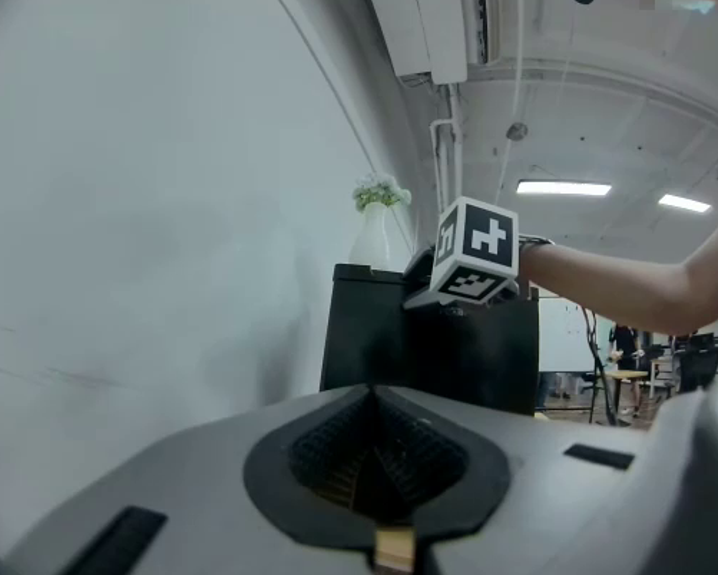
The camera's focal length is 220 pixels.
The distance between the lens and pixel (498, 316) is 34.9 cm.
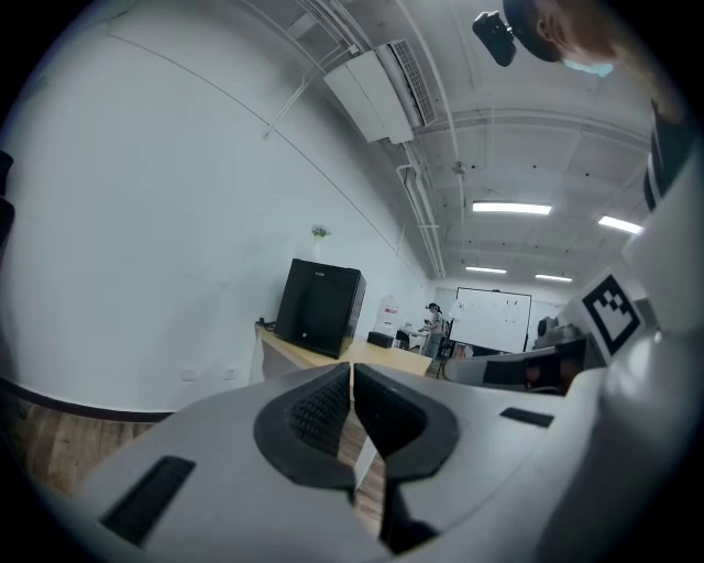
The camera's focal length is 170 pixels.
The distance between the lens and the fridge @ (320, 308) is 88.9 cm.
